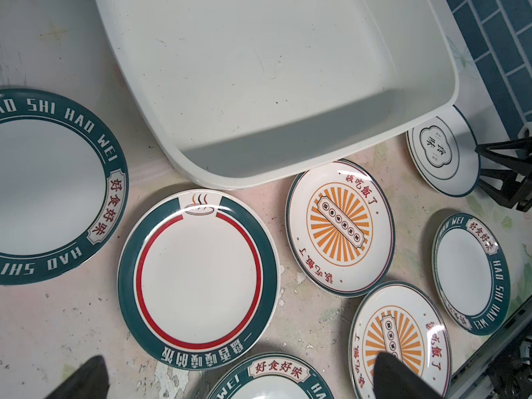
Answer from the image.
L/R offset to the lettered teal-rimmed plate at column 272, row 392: 41mm to the right
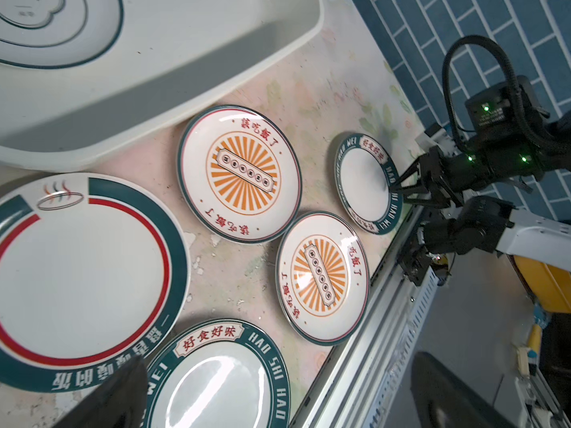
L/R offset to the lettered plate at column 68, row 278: 194mm to the left
